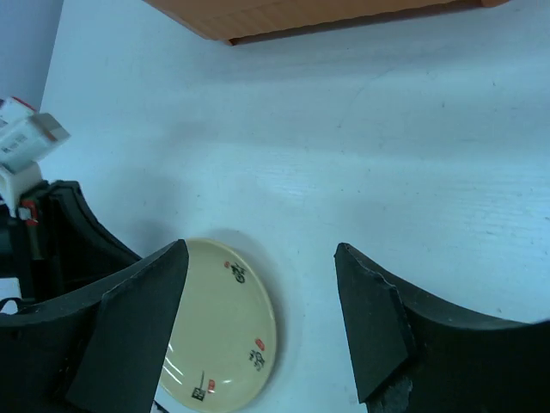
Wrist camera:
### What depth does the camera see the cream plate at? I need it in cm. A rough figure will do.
31 cm

